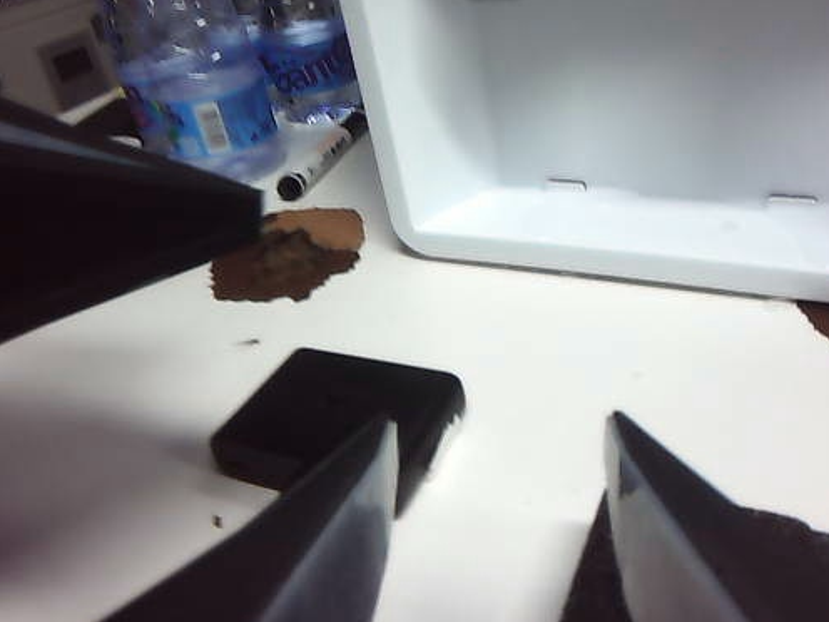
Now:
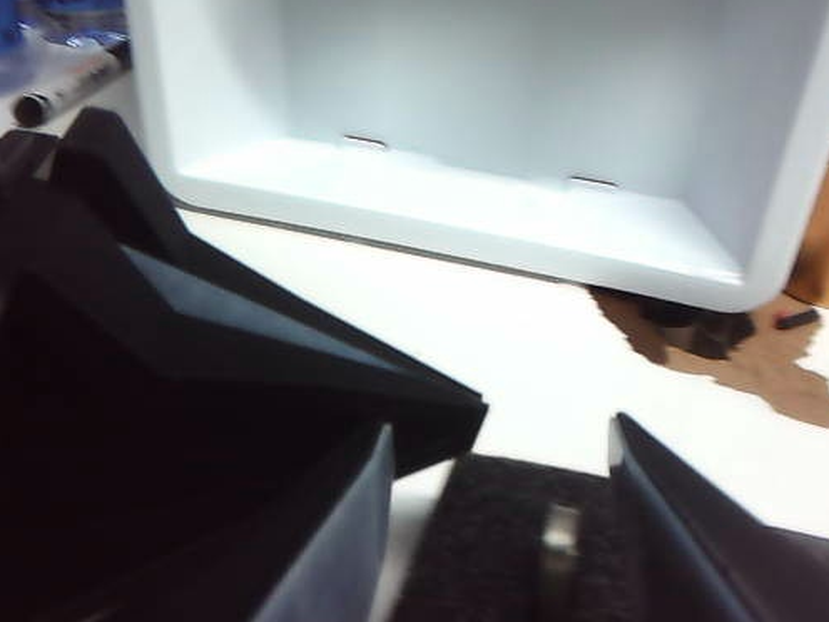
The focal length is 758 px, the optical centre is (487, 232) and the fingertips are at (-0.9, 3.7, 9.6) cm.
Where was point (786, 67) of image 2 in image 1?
out of view
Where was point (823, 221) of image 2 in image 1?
out of view
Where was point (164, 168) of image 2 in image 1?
[402, 226]
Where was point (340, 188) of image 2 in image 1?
[550, 229]
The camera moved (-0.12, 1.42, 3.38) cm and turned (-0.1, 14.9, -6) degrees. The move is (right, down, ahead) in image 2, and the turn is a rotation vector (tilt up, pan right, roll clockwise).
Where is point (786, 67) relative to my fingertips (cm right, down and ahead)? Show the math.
Match in image 1: out of view, so can't triangulate
Depth by eye ≈ 24.1 cm
Right of the camera = (x - centre x) * depth / focal length = (786 - 487) * 24.1 / 758 = 9.5 cm
Down from the camera = (y - centre y) * depth / focal length = (67 - 232) * 24.1 / 758 = -5.2 cm
Offset = (right, down, depth) - fingertips = (9.5, -5.2, 24.1) - (-0.9, 3.7, 9.6) = (10.4, -8.9, 14.5) cm
Between the fingers? no
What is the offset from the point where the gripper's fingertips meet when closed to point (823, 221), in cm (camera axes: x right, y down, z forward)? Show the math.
Match in image 1: out of view, so can't triangulate
Depth by eye ≈ 28.0 cm
Right of the camera = (x - centre x) * depth / focal length = (823 - 487) * 28.0 / 758 = 12.4 cm
Down from the camera = (y - centre y) * depth / focal length = (221 - 232) * 28.0 / 758 = -0.4 cm
Offset = (right, down, depth) - fingertips = (12.4, -0.4, 28.0) - (-0.9, 3.7, 9.6) = (13.3, -4.1, 18.4) cm
Between the fingers? no
